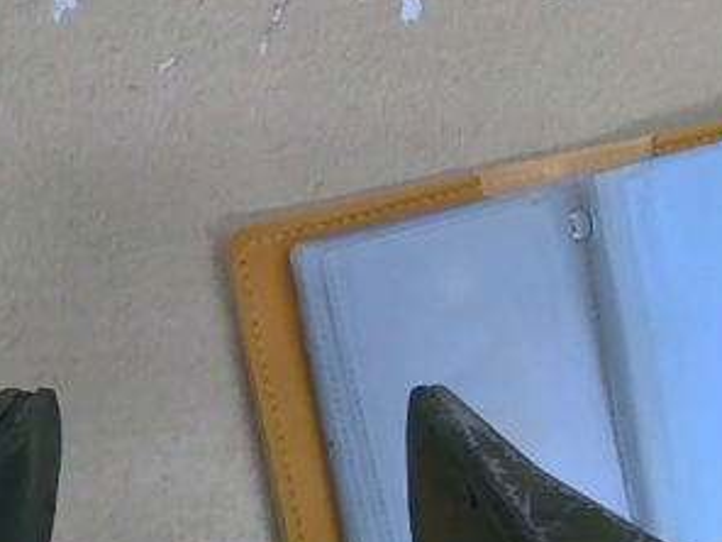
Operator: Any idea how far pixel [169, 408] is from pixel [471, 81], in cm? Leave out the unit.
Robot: 9.3
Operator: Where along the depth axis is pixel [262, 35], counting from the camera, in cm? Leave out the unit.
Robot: 20.5
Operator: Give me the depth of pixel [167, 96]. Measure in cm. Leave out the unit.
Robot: 19.8
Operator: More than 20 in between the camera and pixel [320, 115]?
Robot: No.
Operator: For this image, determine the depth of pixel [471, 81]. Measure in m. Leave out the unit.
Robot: 0.224
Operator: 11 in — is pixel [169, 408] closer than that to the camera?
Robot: Yes.
